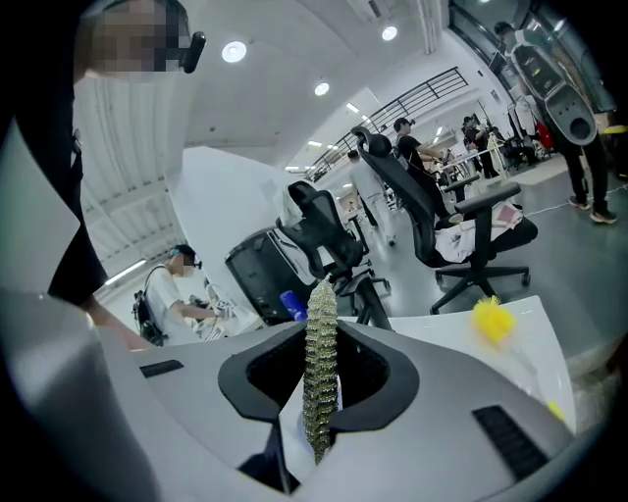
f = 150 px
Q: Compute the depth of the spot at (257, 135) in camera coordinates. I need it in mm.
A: around 4493 millimeters
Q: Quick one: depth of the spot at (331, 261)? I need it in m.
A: around 1.158 meters
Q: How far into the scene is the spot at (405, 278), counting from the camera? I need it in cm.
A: around 128.1 centimeters
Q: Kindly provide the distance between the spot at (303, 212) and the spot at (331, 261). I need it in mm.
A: around 432 millimeters
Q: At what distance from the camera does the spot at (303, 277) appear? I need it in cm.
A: around 163.4 centimeters
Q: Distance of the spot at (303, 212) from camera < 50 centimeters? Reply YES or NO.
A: NO
